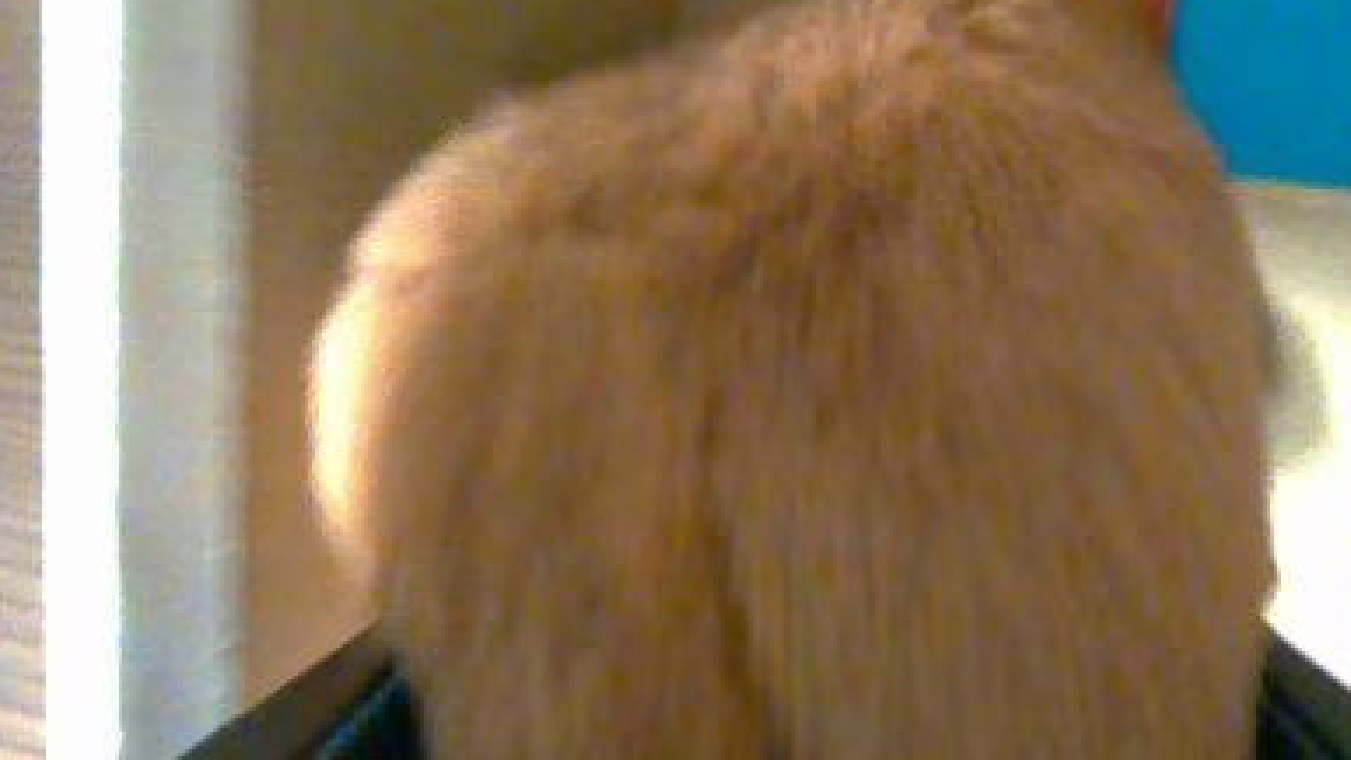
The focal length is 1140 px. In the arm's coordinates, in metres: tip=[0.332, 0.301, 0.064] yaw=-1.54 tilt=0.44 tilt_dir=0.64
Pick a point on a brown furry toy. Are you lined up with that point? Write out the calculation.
Brown furry toy: at (799, 411)
Where the gripper would land: (816, 682)
Error right in the picture: about 0.004 m
Error up in the picture: about 0.027 m
Picture right, in the arm's axes = (cos(yaw), sin(yaw)) = (cos(-1.54), sin(-1.54)) = (0.031, -1.000)
Picture up, in the arm's axes = (-sin(yaw), cos(yaw)) = (1.000, 0.031)
Move = error right * picture right + error up * picture up = 0.004 * (0.031, -1.000) + 0.027 * (1.000, 0.031) = (0.027, -0.003) m
Goal = tip + move = (0.332, 0.301) + (0.027, -0.003) = (0.359, 0.298) m
Length of the move = sqrt(0.027^2 + (-0.003)^2) = 0.027 m
Lined up (within 0.02 m)? 0.027 >= 0.02, so no
